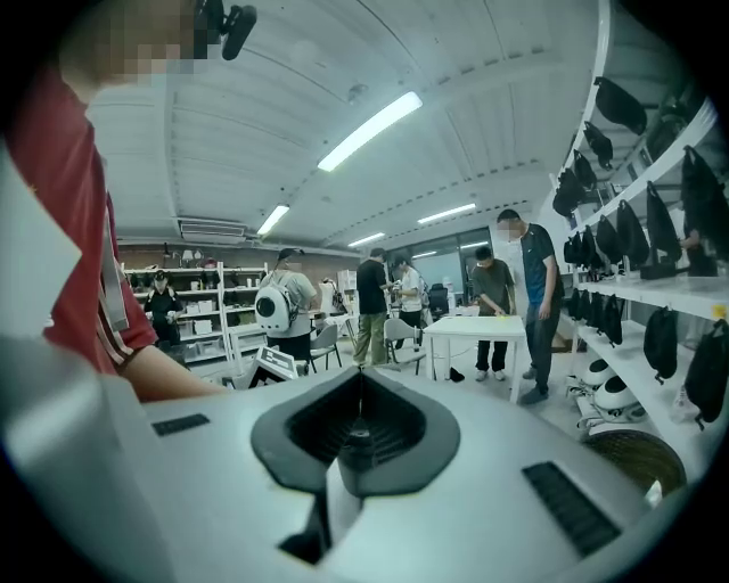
The spot at (464,180) sits 2.6 m from the camera.
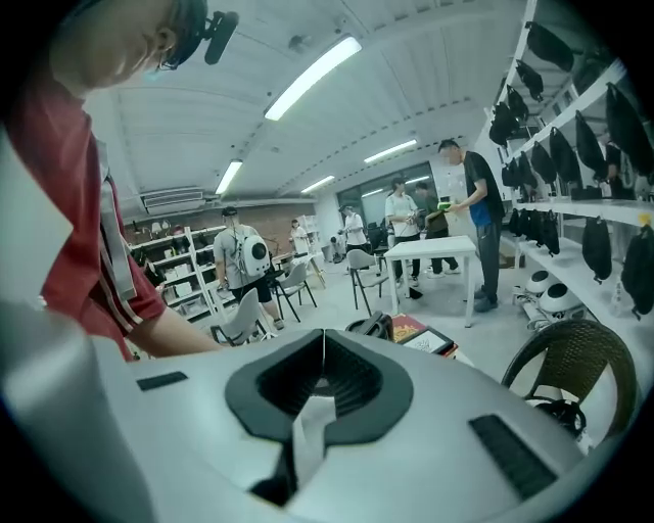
The spot at (322,306) sits 2.4 m from the camera.
